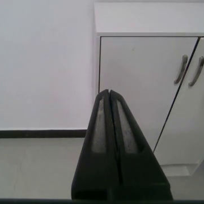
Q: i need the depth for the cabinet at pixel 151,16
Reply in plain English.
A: That's 50.4cm.
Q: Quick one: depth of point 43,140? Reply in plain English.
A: Estimated at 105.0cm.
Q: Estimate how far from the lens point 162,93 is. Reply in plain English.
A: I'd say 55.4cm.
